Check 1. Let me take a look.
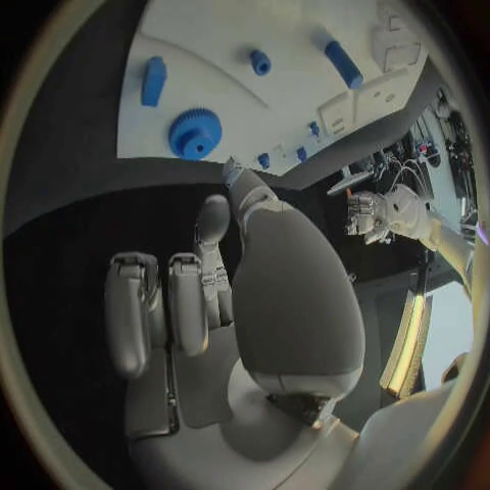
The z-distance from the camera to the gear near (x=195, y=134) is 11.8 centimetres.
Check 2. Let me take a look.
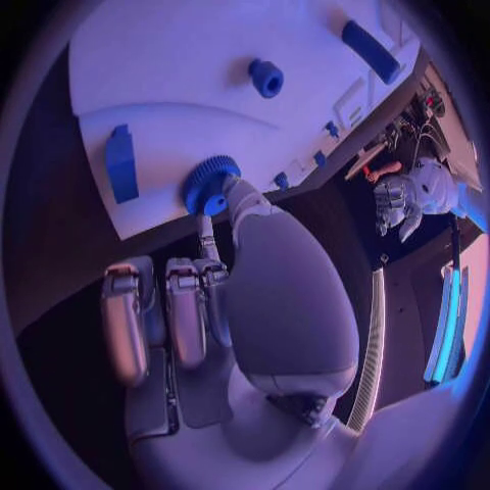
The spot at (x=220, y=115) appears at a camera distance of 6.6 centimetres.
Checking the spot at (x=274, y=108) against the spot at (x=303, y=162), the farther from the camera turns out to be the spot at (x=303, y=162).
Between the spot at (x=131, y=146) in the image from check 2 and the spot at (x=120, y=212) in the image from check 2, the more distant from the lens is the spot at (x=120, y=212) in the image from check 2.
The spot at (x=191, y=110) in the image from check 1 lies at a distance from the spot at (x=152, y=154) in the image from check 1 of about 6.7 centimetres.
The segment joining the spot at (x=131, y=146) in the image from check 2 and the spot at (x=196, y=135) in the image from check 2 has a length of 4.0 centimetres.
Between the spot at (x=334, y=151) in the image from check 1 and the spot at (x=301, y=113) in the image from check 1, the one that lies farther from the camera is the spot at (x=334, y=151) in the image from check 1.
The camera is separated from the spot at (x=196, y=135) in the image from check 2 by 7.1 centimetres.
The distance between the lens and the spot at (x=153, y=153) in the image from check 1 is 13.0 centimetres.
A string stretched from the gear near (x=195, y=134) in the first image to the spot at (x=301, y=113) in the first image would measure 15.3 centimetres.
